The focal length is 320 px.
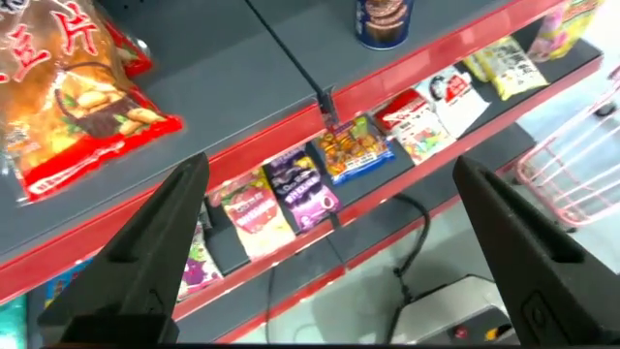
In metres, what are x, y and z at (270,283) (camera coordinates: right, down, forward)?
(-0.127, 0.345, 1.078)

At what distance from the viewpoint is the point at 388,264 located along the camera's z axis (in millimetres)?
1173

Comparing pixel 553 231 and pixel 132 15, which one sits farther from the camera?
pixel 132 15

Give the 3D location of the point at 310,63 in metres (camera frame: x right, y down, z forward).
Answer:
(0.003, -0.148, 0.399)

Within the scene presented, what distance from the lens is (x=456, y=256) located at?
117.0 centimetres

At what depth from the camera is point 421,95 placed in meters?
0.81

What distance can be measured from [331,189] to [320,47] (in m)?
0.40

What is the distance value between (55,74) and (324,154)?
0.54m

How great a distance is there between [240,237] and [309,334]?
22.78 inches

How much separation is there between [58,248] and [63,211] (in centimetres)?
3.9

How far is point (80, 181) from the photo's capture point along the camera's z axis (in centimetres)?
35.6

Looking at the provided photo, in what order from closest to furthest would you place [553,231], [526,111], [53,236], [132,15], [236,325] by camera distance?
1. [553,231]
2. [53,236]
3. [132,15]
4. [526,111]
5. [236,325]

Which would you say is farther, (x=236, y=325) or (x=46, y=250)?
(x=236, y=325)

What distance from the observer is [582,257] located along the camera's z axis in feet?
0.27

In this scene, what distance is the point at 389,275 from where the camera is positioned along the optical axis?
1.16 m

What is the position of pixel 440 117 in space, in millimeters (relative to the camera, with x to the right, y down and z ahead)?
(333, -161, 802)

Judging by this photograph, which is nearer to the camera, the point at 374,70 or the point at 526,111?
the point at 374,70

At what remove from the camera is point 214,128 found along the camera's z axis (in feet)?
1.21

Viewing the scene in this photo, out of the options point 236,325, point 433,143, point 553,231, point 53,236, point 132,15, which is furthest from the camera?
point 236,325

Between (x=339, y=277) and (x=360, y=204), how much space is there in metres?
0.46

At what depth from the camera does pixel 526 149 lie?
119.6 cm

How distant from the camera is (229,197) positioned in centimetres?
74.6

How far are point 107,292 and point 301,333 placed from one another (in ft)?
3.80
